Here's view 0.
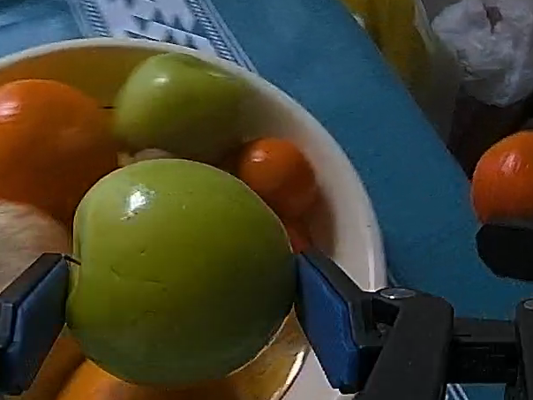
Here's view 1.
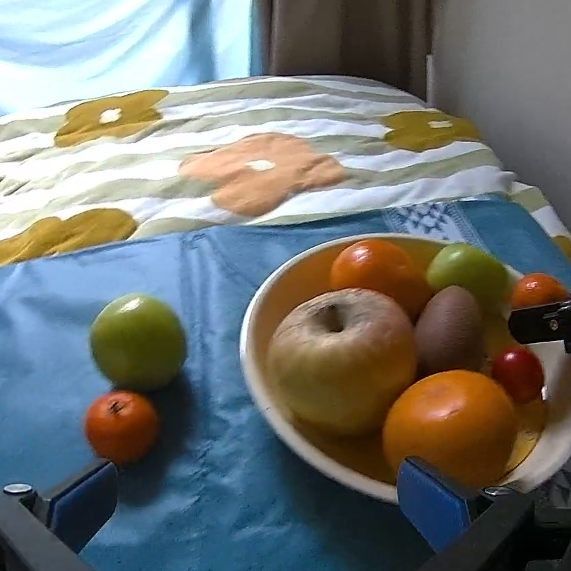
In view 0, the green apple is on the left.
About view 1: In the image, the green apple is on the left.
